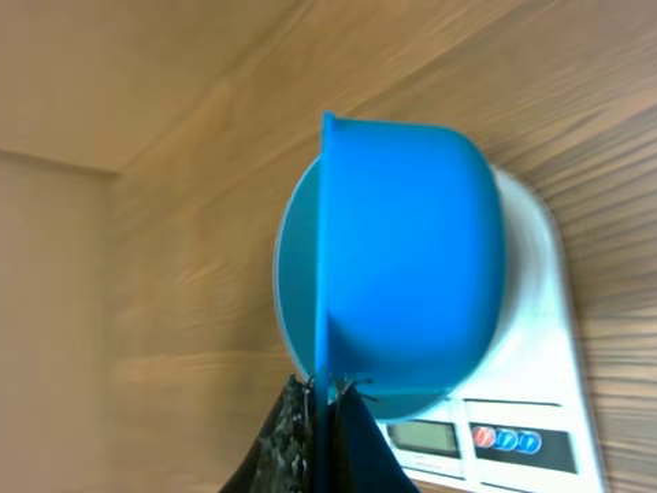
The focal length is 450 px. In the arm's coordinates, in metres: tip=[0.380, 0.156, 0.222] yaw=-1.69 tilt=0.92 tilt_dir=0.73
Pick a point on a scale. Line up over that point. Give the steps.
Scale: at (504, 438)
Going straight down, the gripper lands at: (382, 395)
Offset right in the image ~ -0.056 m (measured parallel to the ground, though from here the point appears right of the landing spot)
Offset up in the image ~ -0.062 m
Image right, in the arm's axes = (cos(yaw), sin(yaw)) = (cos(-1.69), sin(-1.69)) = (-0.119, -0.993)
Image up, in the arm's axes = (-sin(yaw), cos(yaw)) = (0.993, -0.119)
Move = offset right * image right + offset up * image up = -0.056 * (-0.119, -0.993) + (-0.062) * (0.993, -0.119) = (-0.055, 0.063) m
New position = tip + move = (0.380, 0.156) + (-0.055, 0.063) = (0.325, 0.219) m
Distance to move = sqrt((-0.055)**2 + 0.063**2) = 0.084 m
Lined up to begin with (within 0.02 m)? 0.084 >= 0.02, so no
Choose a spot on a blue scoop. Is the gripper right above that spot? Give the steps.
Blue scoop: at (392, 252)
Going straight down, the gripper lands at: (382, 395)
Offset right in the image ~ 0.009 m
Offset up in the image ~ 0.033 m
Image right, in the arm's axes = (cos(yaw), sin(yaw)) = (cos(-1.69), sin(-1.69)) = (-0.119, -0.993)
Image up, in the arm's axes = (-sin(yaw), cos(yaw)) = (0.993, -0.119)
Move = offset right * image right + offset up * image up = 0.009 * (-0.119, -0.993) + 0.033 * (0.993, -0.119) = (0.032, -0.013) m
New position = tip + move = (0.380, 0.156) + (0.032, -0.013) = (0.412, 0.143) m
Distance to move = sqrt(0.032**2 + (-0.013)**2) = 0.035 m
Lined up (within 0.02 m)? 0.035 >= 0.02, so no
